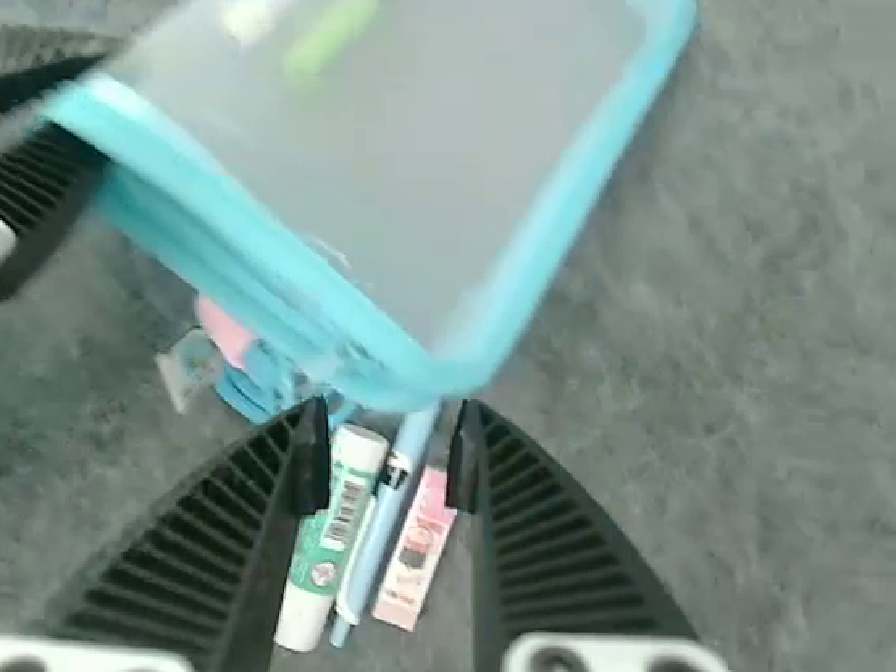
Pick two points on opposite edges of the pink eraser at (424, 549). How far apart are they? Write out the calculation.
Actual size ≈ 1.6 cm
Edge pixels: (399, 540), (439, 555)
Size in the image = √((439 - 399)² + (555 - 540)²) = 43 px
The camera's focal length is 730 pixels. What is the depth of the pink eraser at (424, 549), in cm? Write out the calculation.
Distance from the camera = focal length · actual size / size in the image = 730 · 1.6 / 43 = 27.2 cm
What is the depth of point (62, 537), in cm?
27.0
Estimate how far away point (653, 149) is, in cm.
28.8
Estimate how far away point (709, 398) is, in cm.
29.1
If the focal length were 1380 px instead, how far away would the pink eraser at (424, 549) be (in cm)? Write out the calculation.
Distance from the camera = focal length · actual size / size in the image = 1380 · 1.6 / 43 = 51.3 cm
